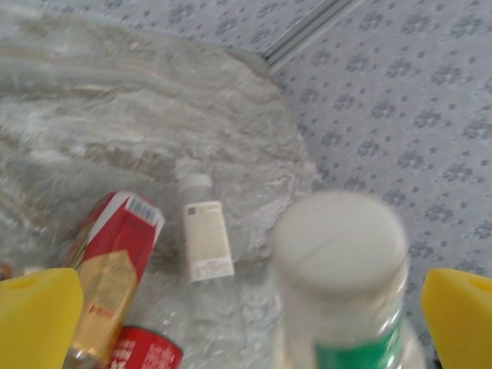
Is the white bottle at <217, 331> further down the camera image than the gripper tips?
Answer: Yes.
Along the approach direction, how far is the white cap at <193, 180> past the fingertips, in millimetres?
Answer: 287 mm more.
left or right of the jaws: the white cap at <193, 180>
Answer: Hmm, left.
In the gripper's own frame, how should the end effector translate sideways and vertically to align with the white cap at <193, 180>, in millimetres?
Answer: It's 66 mm left and 126 mm down.
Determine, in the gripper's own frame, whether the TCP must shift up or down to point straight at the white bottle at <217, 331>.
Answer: The gripper should go down.
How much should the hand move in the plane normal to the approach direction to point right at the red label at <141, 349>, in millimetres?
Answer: Go 88 mm left and 187 mm down.
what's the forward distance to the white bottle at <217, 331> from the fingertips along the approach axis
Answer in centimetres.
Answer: Around 21 cm to go.
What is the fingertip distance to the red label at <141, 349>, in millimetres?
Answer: About 236 mm straight-line.
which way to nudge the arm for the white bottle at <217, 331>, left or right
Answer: Hmm, left.
